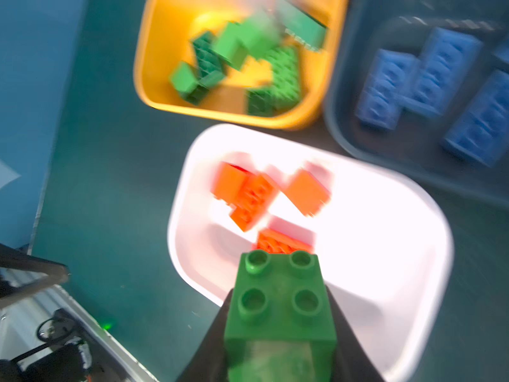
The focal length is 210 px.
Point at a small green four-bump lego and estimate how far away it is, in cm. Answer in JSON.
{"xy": [260, 31], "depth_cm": 24.1}
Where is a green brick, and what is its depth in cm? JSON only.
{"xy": [281, 338], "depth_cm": 6.2}
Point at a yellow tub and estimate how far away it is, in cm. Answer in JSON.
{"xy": [175, 20], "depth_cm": 29.1}
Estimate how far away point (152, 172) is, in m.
0.345
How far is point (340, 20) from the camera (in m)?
0.186
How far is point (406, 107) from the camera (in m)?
0.210
